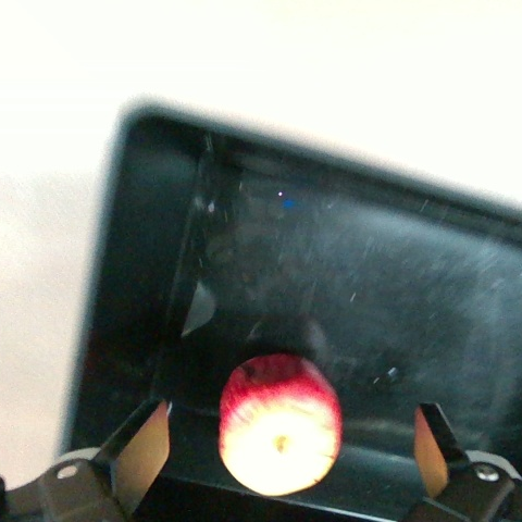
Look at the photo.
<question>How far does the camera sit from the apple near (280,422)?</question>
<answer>22.1cm</answer>
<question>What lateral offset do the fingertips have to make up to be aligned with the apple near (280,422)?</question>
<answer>1.0cm to the left</answer>
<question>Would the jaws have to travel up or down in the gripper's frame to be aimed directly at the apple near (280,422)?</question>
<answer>down</answer>
